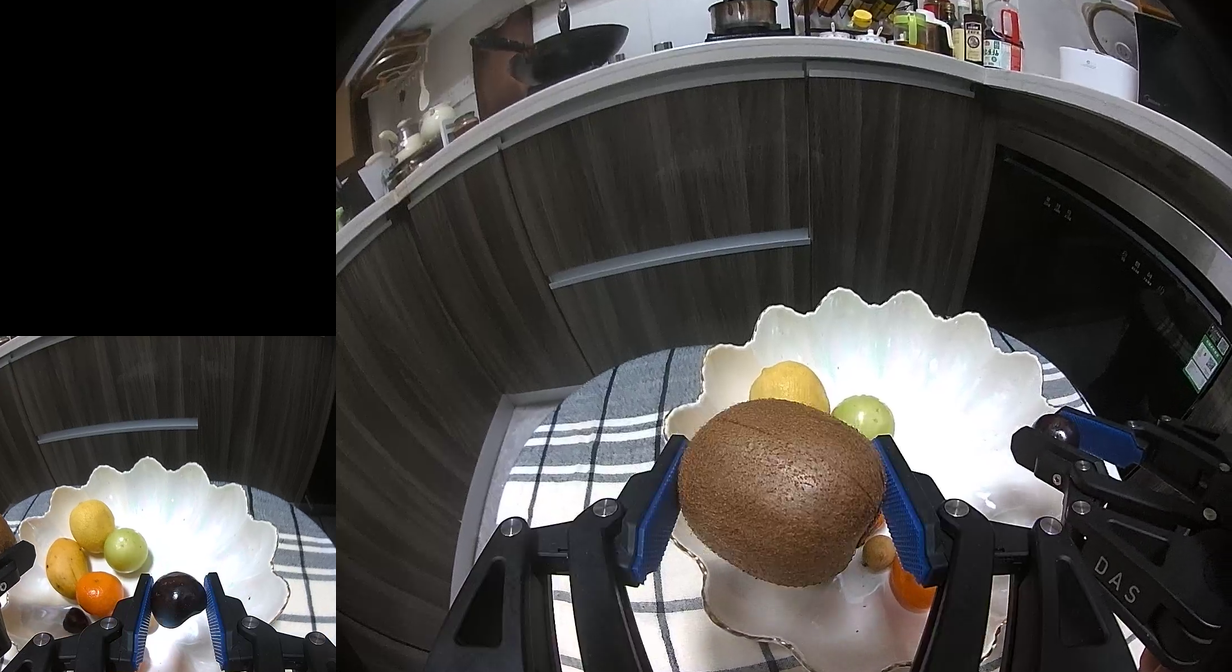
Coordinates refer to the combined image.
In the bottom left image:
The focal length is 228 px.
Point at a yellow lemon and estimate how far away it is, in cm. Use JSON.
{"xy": [92, 524], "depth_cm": 23.5}
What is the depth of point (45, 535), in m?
0.245
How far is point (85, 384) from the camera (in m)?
0.549
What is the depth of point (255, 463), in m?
0.730
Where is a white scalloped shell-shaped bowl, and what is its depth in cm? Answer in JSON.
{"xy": [211, 502], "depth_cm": 25.9}
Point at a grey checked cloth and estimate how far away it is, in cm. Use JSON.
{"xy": [307, 557], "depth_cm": 25.1}
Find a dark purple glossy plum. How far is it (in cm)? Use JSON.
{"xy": [177, 600], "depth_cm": 10.3}
